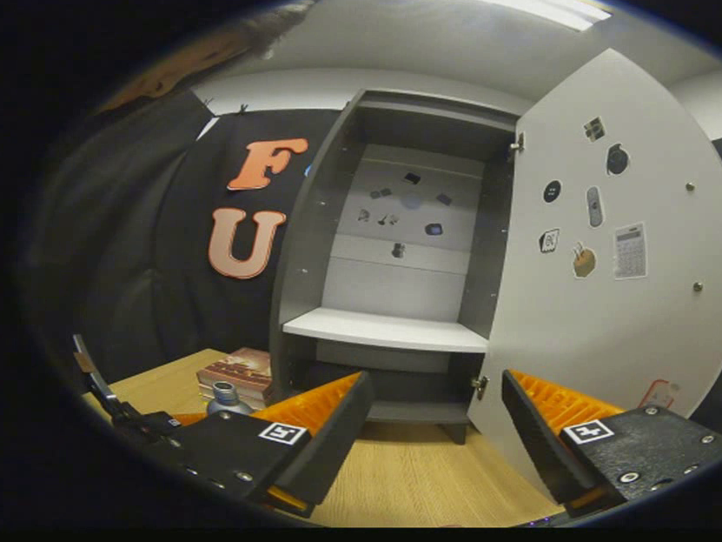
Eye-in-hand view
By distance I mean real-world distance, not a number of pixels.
What's the as-the-crow-flies distance from point <427, 378> to point <668, 281>? -> It comes to 781 mm.
If I drew a straight line from point <445, 260> to point <311, 283>, how long would it be? -> Best guess: 382 mm.
What is the direct line distance between point <321, 197> and point <403, 125>? -> I'd say 321 mm.
Quick one: point <453, 469> or point <445, 260>, which is farther out from the camera? -> Point <445, 260>.
